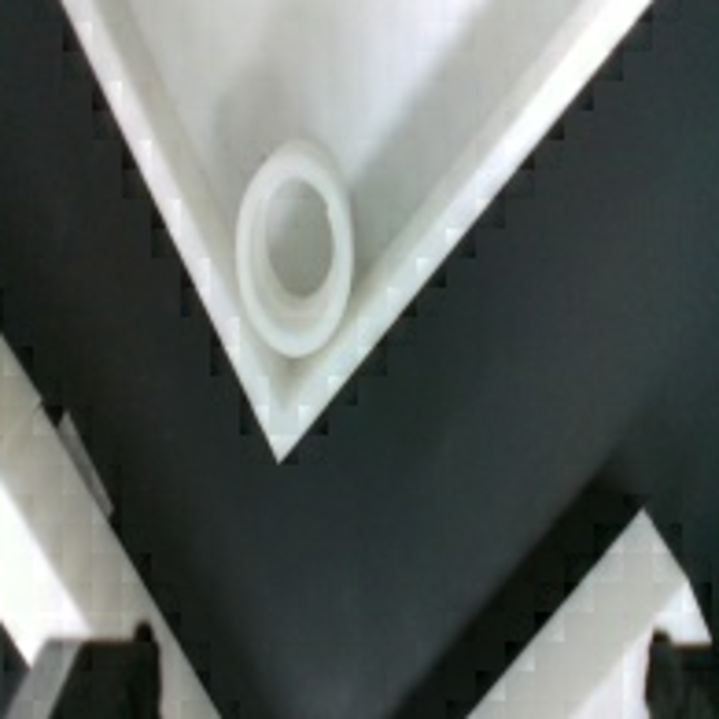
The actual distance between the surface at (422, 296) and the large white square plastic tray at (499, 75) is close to 4.5 cm.
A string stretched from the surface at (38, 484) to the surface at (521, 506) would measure 15.7 cm.
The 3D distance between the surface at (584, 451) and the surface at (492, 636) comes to 5.0 cm.
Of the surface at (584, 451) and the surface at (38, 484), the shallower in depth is the surface at (38, 484).
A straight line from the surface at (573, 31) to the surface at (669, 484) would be 10.1 cm long.
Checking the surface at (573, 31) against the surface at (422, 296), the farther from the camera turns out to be the surface at (422, 296).
